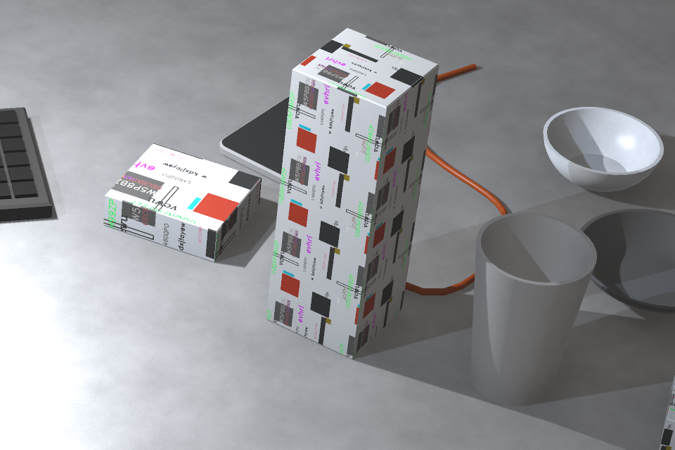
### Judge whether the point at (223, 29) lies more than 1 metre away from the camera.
Yes.

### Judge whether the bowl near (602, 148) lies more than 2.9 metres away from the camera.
No.

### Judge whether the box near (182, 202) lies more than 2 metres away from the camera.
No.

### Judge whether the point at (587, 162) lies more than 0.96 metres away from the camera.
Yes.

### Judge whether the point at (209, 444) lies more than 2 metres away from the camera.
No.

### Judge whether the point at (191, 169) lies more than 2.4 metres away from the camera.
No.

